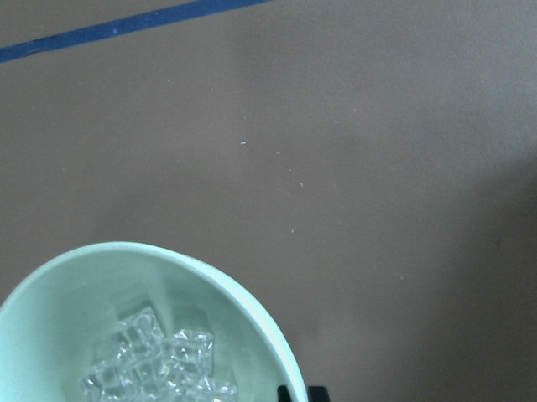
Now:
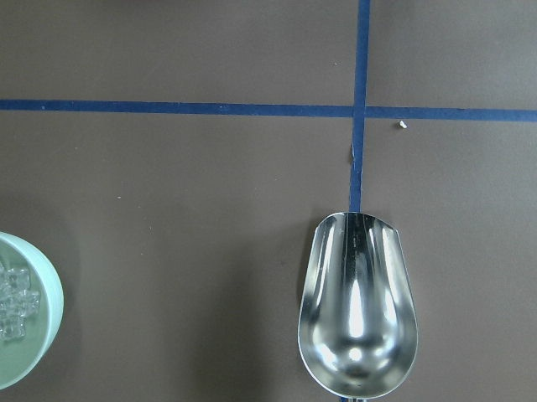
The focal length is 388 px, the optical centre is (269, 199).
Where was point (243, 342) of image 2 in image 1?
[509, 371]
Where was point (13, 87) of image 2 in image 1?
[71, 13]
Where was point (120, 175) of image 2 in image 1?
[241, 107]
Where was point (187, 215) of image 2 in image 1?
[363, 152]
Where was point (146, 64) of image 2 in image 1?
out of view
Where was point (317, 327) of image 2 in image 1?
out of view
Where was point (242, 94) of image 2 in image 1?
out of view
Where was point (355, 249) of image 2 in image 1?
out of view
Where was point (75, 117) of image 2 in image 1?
[162, 34]
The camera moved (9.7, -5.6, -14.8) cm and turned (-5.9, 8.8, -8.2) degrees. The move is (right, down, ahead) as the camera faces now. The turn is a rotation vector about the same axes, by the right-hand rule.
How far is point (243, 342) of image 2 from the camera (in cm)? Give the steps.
Match in image 1: (509, 371)
Lens distortion: small
Without the rotation = (509, 371) rotated by (5.9, -8.8, 8.2) degrees = (405, 340)
Disparity in x = 405 − 243 = 162 px
Pixels from centre = 405 − 269 = 136 px
Depth = (focal length × move right − pixels from centre × move ahead) ÷ disparity = (388 × 9.7 − 136 × (-14.8)) ÷ 162 = (3763.6 − (-2012.8)) ÷ 162 = 5776.4 ÷ 162 = 35.7 cm
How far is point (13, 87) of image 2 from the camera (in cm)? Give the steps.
Match in image 1: (71, 13)
Lens distortion: small
Without the rotation = (71, 13) rotated by (5.9, -8.8, 8.2) degrees = (10, -96)
Disparity in y = -96 − 87 = -183 px
Pixels from centre = -96 − 199 = -295 px
Depth = (focal length × move down − pixels from centre × move ahead) ÷ disparity = (388 × (-5.6) − (-295) × (-14.8)) ÷ (-183) = (-2172.8 − 4366) ÷ (-183) = -6538.8 ÷ (-183) = 35.7 cm
